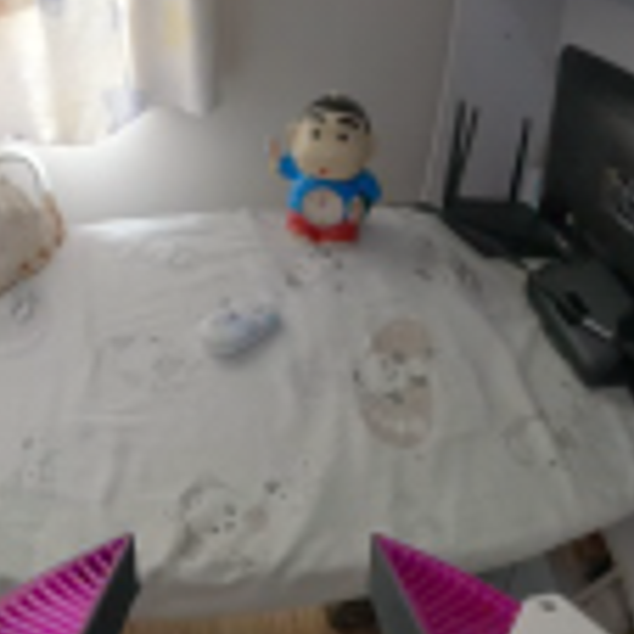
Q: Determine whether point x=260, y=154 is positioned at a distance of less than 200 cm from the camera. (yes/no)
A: Yes
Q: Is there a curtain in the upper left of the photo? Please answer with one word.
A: Yes
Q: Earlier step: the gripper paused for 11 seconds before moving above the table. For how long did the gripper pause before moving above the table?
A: 11 seconds
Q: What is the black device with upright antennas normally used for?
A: Providing a wireless network connection
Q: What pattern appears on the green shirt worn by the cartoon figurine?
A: The figurine's shirt is blue, not green.
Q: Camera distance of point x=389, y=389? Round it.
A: 55 cm
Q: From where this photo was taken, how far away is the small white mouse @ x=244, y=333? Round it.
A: 57 cm
